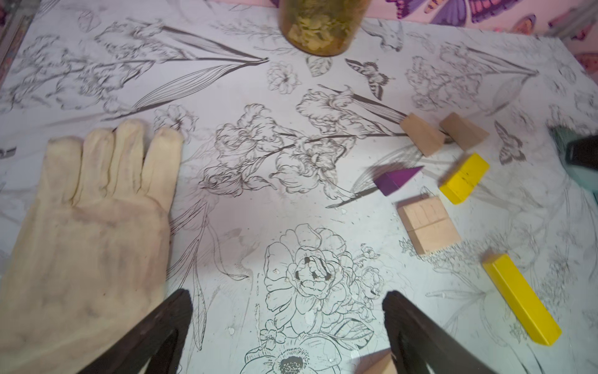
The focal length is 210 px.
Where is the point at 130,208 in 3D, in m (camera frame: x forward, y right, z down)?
(0.222, -0.167, 0.024)

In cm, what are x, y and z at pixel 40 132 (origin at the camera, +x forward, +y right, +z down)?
(24.7, -29.3, -5.7)

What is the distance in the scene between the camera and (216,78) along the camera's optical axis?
0.316m

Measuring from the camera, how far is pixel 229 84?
0.316 m

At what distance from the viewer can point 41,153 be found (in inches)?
9.48

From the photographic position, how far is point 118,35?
31.7 centimetres

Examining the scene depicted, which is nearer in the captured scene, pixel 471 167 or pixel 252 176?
pixel 252 176

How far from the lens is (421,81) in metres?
0.392

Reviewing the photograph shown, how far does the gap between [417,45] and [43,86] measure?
62.2cm

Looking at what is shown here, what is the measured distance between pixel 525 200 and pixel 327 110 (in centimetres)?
33.6

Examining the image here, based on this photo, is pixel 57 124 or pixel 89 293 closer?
pixel 89 293

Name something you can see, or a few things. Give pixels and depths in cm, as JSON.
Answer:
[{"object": "glove", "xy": [84, 226], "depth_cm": 20.9}]

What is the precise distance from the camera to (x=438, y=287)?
25.3 centimetres

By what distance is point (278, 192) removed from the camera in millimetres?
264

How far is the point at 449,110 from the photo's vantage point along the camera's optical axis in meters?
0.375

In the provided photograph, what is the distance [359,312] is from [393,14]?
0.564 meters

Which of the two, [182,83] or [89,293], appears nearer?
[89,293]

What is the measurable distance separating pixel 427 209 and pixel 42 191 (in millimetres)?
443
